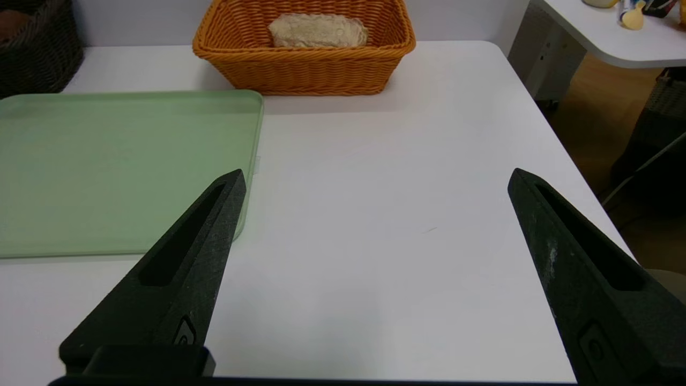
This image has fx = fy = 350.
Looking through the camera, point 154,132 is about 0.465m away.
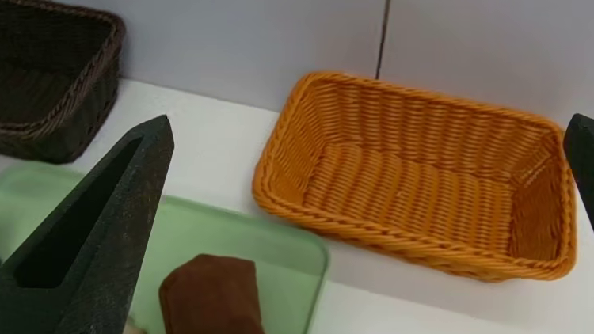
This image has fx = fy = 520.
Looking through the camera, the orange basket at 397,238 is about 0.446m away.
